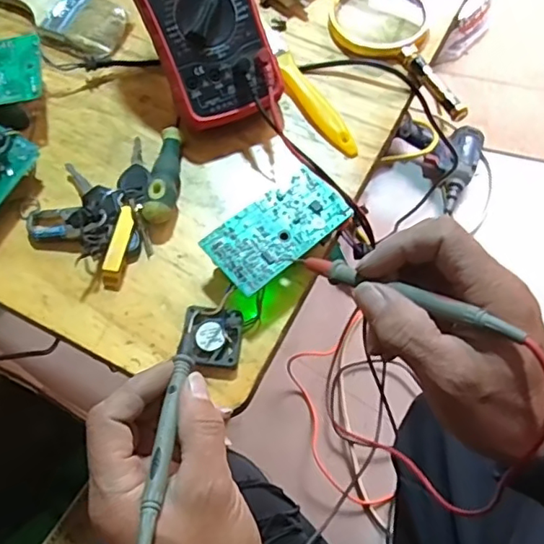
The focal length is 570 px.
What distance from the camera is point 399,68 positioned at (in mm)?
493

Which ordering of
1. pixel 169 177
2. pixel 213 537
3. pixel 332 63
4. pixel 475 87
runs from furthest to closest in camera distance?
pixel 475 87, pixel 332 63, pixel 169 177, pixel 213 537

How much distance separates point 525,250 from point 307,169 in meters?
0.77

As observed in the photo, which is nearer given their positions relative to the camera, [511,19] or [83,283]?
[83,283]

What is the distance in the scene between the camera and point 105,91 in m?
0.49

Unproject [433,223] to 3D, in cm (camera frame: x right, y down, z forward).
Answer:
(8.2, -2.5, 29.0)

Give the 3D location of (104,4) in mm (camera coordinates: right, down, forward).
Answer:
(-149, -237, 508)

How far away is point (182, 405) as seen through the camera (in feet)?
1.02

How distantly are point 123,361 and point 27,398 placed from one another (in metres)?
0.26

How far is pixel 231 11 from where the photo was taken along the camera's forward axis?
0.44m

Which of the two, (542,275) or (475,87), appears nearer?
(542,275)

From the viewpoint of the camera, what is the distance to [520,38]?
3.919 feet

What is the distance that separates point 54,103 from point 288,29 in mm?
218

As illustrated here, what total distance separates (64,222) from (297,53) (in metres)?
0.25

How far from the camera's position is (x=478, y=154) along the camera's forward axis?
3.429 ft

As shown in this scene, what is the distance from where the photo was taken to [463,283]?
0.28m

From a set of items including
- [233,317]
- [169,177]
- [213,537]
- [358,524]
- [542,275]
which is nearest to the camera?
[213,537]

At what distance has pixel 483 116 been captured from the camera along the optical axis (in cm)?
112.9

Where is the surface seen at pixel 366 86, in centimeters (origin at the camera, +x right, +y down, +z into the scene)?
(8.1, -15.9, 49.3)

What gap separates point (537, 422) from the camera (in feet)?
0.89

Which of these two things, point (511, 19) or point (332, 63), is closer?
point (332, 63)

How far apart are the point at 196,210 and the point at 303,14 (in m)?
0.22

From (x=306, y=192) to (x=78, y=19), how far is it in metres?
0.27
